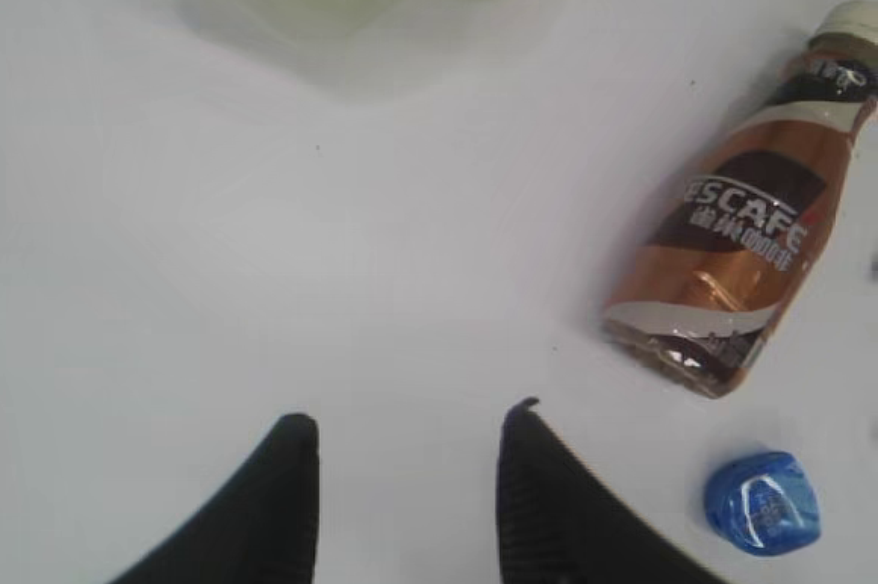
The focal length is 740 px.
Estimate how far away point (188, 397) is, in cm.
32.8
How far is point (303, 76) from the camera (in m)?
0.336
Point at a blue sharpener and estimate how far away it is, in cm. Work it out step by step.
Pixel: (762, 501)
Opposite edges: (708, 523), (812, 489)
Size in the image = √((812 − 708)² + (523 − 489)²) = 109 px
Actual size ≈ 4.2 cm
Distance = focal length × actual size ÷ size in the image = 740 × 4.2 ÷ 109 = 28.5 cm
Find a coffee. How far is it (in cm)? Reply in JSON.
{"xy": [750, 257], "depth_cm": 26.7}
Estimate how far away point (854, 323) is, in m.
0.321
